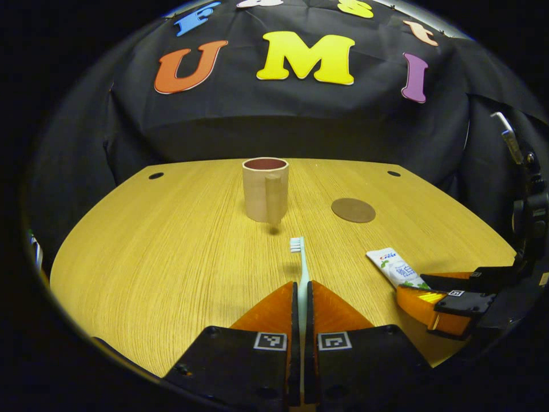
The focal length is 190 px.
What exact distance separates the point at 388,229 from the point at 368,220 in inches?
1.70

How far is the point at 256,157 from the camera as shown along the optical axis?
1.985 feet

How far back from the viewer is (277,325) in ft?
0.268

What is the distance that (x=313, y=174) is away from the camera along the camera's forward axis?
1.578 ft

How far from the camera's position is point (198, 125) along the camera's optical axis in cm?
52.1

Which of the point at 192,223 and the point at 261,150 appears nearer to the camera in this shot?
the point at 192,223

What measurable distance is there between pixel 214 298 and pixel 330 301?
13.2 cm

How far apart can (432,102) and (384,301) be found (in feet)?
2.722

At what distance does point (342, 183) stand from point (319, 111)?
29.5 cm

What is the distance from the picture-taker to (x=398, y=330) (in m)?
0.052

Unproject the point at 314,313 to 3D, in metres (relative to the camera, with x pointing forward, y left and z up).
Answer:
(0.093, -0.022, -0.075)

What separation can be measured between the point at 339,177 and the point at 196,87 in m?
0.588

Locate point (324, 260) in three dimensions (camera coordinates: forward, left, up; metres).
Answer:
(0.224, -0.064, -0.081)

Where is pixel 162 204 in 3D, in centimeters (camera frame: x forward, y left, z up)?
(33.7, 24.1, 0.5)

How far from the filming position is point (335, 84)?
457mm

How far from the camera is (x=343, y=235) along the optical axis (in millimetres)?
267

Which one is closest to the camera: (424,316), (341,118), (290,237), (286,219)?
(424,316)

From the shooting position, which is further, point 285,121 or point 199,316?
point 285,121

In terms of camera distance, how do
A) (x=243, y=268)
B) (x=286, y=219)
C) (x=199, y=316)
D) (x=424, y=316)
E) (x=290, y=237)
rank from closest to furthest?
(x=424, y=316)
(x=199, y=316)
(x=243, y=268)
(x=290, y=237)
(x=286, y=219)

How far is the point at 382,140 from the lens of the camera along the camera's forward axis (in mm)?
565

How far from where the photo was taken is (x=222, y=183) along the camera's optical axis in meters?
0.423

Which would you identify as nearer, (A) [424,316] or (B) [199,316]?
(A) [424,316]

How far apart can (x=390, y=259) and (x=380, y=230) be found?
0.307 feet
